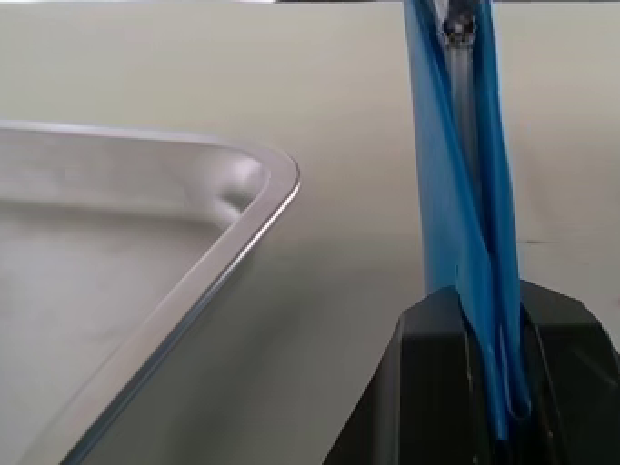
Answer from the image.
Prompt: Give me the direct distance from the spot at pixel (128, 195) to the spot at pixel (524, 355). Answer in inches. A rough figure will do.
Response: Straight line: 10 in.

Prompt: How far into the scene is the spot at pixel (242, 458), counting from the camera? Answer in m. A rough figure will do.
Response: It's about 0.17 m away.

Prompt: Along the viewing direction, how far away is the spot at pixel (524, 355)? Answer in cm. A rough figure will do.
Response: Maybe 7 cm.

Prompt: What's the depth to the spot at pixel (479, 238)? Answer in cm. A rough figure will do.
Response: 8 cm.

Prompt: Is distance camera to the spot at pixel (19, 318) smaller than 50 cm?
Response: Yes.

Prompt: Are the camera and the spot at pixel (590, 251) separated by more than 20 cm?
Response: Yes.

